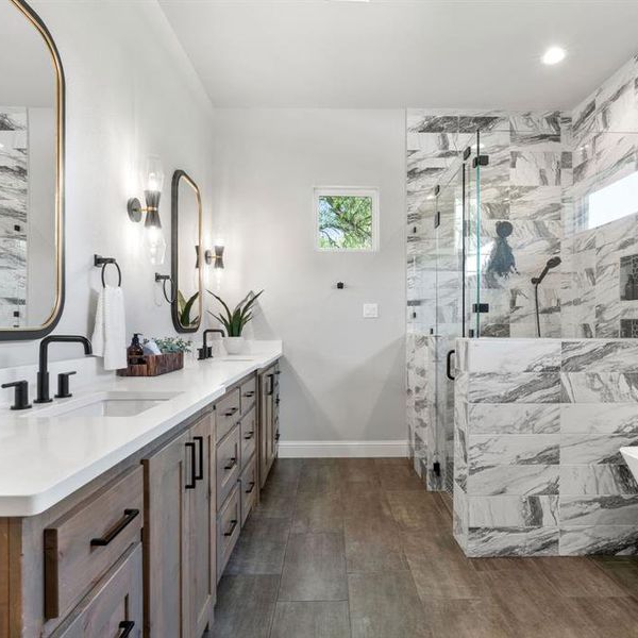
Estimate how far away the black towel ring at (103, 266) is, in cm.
201.5
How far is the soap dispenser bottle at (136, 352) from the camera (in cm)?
222.9
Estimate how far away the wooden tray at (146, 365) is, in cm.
224.0
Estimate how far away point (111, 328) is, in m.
1.945
